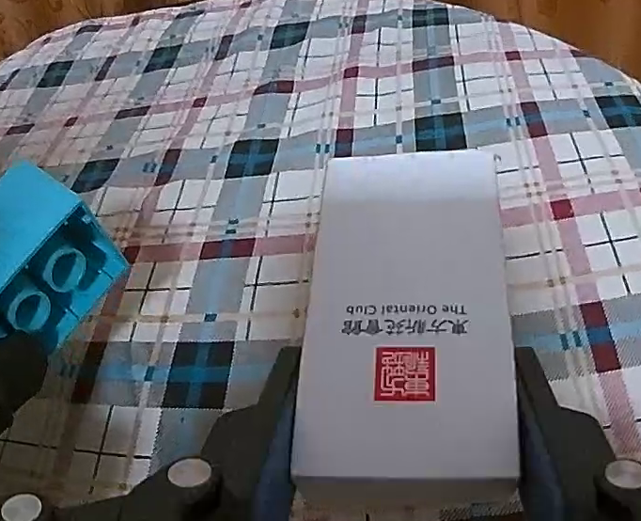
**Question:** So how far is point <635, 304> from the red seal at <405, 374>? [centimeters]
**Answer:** 9.6 centimeters

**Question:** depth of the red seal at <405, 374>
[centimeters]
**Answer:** 10.1 centimeters

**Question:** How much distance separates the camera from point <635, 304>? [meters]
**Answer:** 0.155 meters

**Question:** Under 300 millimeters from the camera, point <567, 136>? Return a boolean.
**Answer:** true

